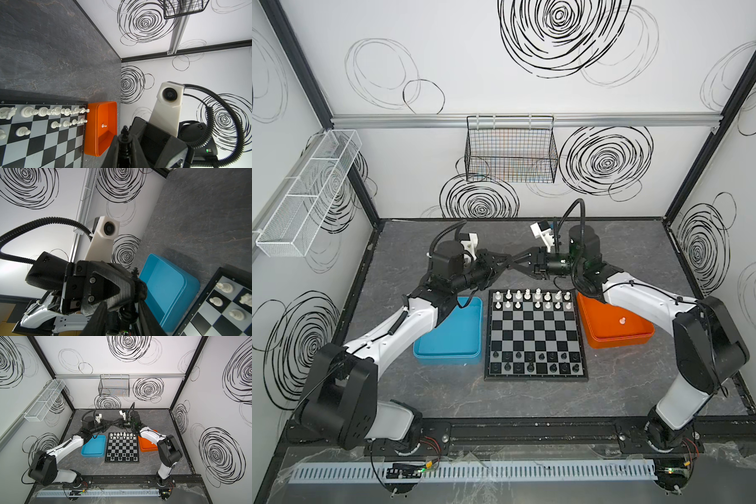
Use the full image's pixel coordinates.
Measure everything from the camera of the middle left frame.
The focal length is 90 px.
To face the small glossy black chessman seen at (x=135, y=271) head-on, the hand should translate 0.015 m to the right and 0.027 m up.
Looking through the camera, the small glossy black chessman seen at (x=135, y=271) is about 0.096 m away.
